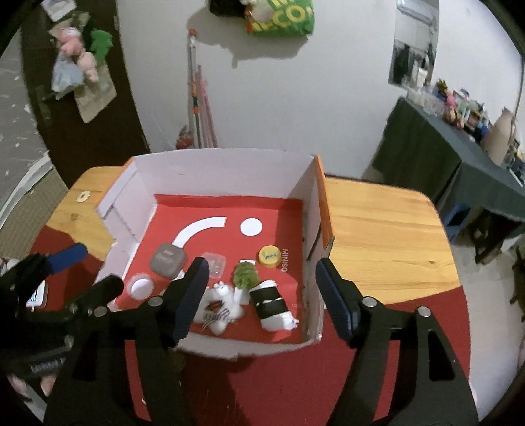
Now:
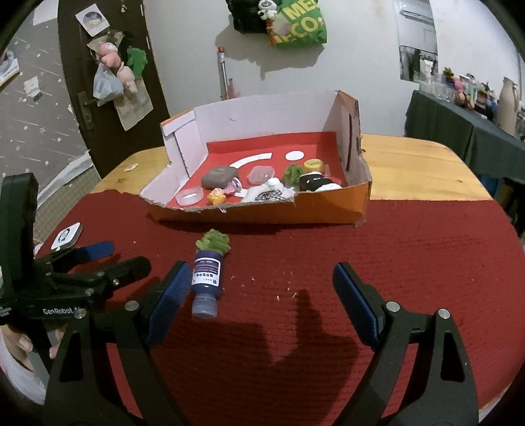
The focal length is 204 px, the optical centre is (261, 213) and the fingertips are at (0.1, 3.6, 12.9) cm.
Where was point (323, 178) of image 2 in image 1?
[275, 298]
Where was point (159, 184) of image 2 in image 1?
[107, 268]
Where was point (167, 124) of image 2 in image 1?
[105, 196]
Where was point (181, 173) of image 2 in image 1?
[129, 243]
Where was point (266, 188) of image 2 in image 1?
[215, 296]
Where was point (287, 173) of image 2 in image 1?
[237, 278]
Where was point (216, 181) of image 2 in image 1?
[164, 272]
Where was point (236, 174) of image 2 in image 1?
[184, 262]
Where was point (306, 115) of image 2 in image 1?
[270, 177]
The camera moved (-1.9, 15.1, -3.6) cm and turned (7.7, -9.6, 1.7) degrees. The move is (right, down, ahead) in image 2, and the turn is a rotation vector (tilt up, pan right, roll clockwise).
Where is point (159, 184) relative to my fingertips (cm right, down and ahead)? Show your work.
Same point in image 1: (107, 268)
Lens distortion: too large to triangulate
Estimated depth ~ 26.8 cm
Right of the camera ~ -14.7 cm
Down from the camera ~ -4.2 cm
Offset = (right, down, depth) - fingertips = (-14.7, -4.2, 26.8) - (0.1, 3.6, 12.9) = (-14.8, -7.8, 13.9) cm
Between the fingers? no
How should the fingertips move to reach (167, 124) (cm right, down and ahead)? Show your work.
Same point in image 1: (105, 196)
Lens distortion: too large to triangulate
Estimated depth ~ 26.7 cm
Right of the camera ~ -14.2 cm
Down from the camera ~ -13.7 cm
Offset = (right, down, depth) - fingertips = (-14.2, -13.7, 26.7) - (0.1, 3.6, 12.9) = (-14.3, -17.3, 13.8) cm
Between the fingers? no
